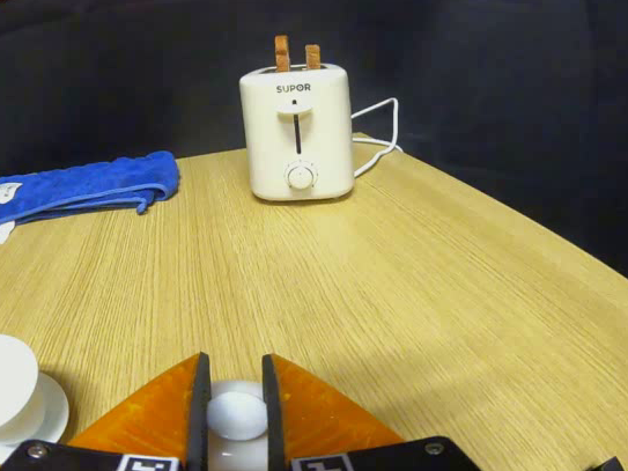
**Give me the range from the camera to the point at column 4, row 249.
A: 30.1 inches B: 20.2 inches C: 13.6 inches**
C

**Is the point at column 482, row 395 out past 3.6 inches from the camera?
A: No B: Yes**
B

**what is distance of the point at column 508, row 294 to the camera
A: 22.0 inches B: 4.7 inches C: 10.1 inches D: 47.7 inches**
C

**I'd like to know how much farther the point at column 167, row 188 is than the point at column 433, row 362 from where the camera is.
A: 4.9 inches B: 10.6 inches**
B

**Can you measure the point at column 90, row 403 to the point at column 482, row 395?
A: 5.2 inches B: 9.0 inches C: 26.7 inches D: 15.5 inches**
B

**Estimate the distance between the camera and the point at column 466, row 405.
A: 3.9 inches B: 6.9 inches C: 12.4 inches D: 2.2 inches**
B

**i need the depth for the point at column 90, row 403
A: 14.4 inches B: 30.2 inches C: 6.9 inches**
C

